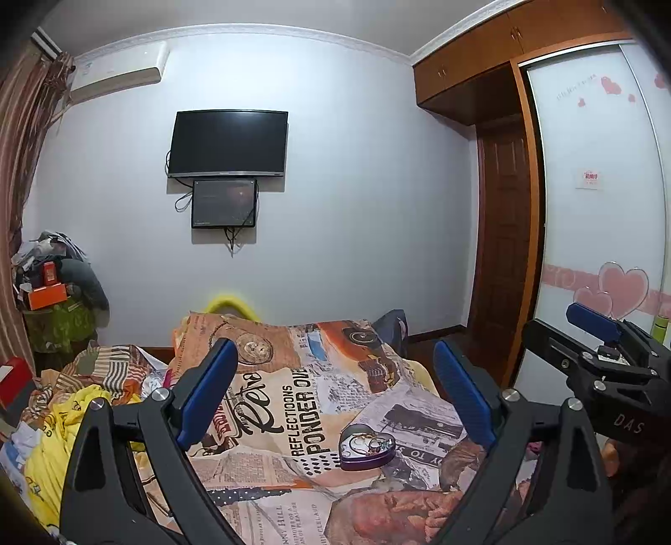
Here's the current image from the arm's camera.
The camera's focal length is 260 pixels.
Q1. Which of the surface at (277,377) and the surface at (386,192) is at the front, depth-wise?
A1. the surface at (277,377)

Q2. The surface at (495,244) is how far from the camera?
A2. 1.91 metres

Q3. Camera distance of the surface at (251,268)?
A3. 1.57 metres

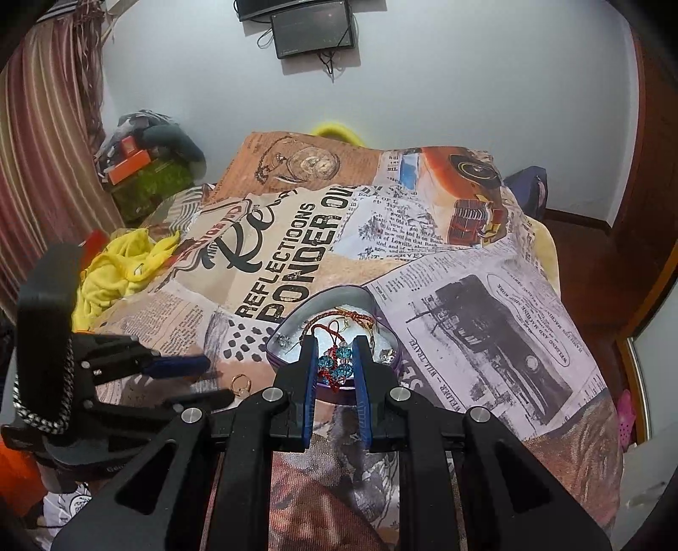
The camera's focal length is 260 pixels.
Q4. Which of the surface at (512,224) and the surface at (234,168) is at the front, depth-wise?
A4. the surface at (512,224)

Q5. The surface at (200,178) is how far from the camera?
A5. 1.63 metres

Q6. Camera distance of the surface at (325,283)?
A6. 0.29 metres

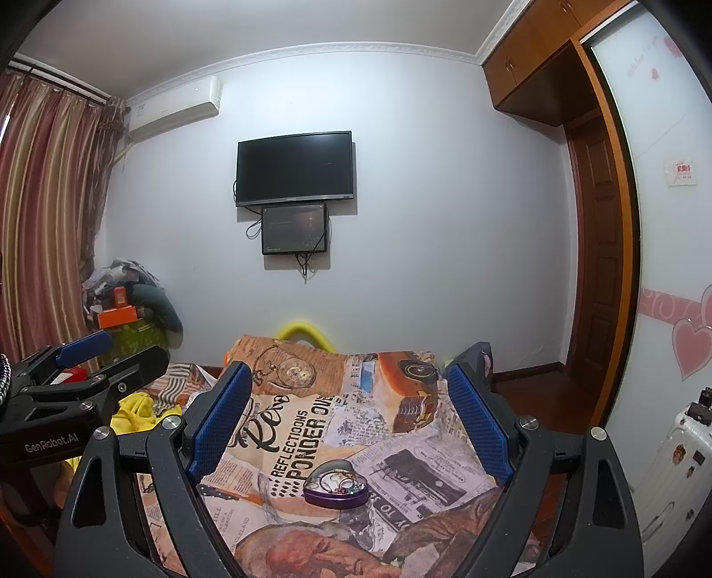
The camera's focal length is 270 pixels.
Q7. The surface at (553,386) is how far from the camera?
A7. 1.58 metres

Q8. Camera distance of the surface at (244,175)?
A8. 1.52 metres

